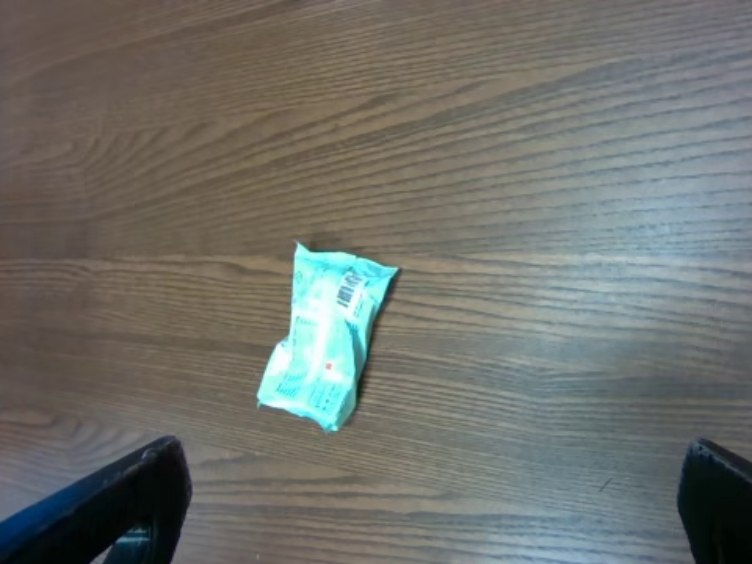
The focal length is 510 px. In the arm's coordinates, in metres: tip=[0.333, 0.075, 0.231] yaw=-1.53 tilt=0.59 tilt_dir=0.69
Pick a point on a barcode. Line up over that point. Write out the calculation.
Barcode: at (350, 282)
Spot straight below the gripper: (576, 347)
Gap right in the image ≈ -0.156 m
Gap up in the image ≈ 0.040 m
Image right, in the arm's axes = (cos(yaw), sin(yaw)) = (cos(-1.53), sin(-1.53)) = (0.041, -0.999)
Image up, in the arm's axes = (-sin(yaw), cos(yaw)) = (0.999, 0.041)
Move = gap right × image right + gap up × image up = -0.156 × (0.041, -0.999) + 0.040 × (0.999, 0.041) = (0.034, 0.157) m
Goal = tip + move = (0.333, 0.075) + (0.034, 0.157) = (0.367, 0.232) m
Distance to move = √(0.034² + 0.157²) = 0.161 m
Lined up to begin with (within 0.02 m)? 0.161 ≥ 0.02, so no
